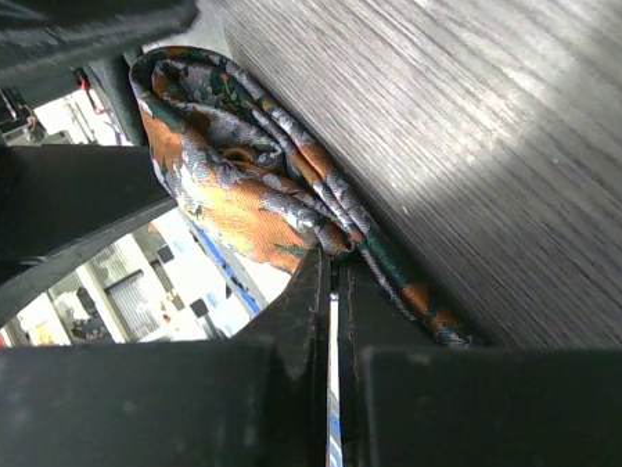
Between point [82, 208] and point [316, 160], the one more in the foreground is point [316, 160].
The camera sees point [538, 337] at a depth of 10 cm.
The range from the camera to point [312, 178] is 14 cm.
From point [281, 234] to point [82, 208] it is 8 cm.
